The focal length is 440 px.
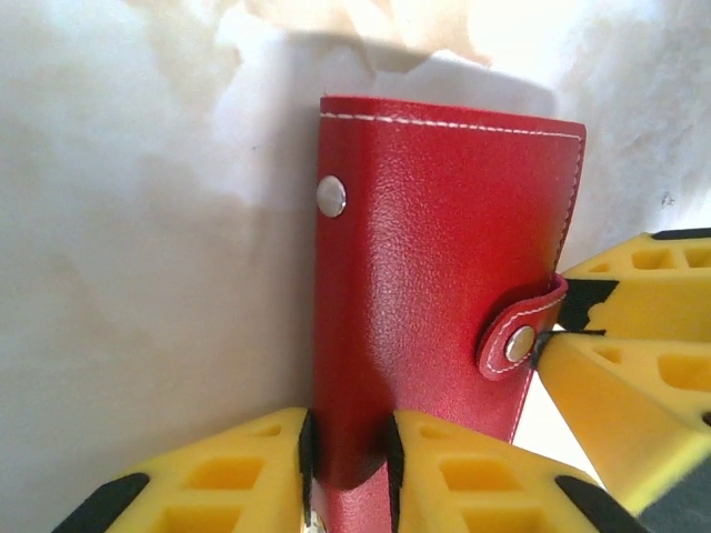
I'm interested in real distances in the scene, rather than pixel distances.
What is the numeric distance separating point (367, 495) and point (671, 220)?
7.49 inches

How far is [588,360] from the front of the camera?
103 millimetres

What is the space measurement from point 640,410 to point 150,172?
106mm

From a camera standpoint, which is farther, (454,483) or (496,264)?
(496,264)

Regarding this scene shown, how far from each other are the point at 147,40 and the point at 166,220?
0.085ft

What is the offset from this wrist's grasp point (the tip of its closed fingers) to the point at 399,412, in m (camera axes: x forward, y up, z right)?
(-0.006, 0.006, 0.009)

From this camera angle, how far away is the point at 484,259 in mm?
90

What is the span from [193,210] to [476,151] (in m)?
0.050

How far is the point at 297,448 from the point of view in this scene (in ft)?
0.244

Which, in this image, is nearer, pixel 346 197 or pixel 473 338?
pixel 346 197

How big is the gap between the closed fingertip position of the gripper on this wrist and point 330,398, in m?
0.015

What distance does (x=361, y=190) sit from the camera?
2.68 inches

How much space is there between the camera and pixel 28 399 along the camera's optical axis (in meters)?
0.066

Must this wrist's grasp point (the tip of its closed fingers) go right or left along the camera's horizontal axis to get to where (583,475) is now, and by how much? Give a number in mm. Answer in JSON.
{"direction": "right", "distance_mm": 34}

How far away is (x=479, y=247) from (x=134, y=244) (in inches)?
2.48

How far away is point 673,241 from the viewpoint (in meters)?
0.130

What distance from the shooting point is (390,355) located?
0.272ft

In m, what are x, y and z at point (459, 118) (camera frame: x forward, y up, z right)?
(0.073, 0.026, 0.019)

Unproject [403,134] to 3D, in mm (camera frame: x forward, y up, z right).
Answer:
(68, 21, 9)

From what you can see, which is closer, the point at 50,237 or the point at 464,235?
the point at 50,237

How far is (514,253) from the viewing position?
9.6 centimetres

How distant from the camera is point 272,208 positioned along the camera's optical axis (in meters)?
0.080

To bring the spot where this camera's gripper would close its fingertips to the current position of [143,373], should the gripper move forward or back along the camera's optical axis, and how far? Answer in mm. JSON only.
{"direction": "back", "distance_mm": 19}

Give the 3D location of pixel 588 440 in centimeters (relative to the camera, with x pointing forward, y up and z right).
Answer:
(10.7, -4.2, 5.9)
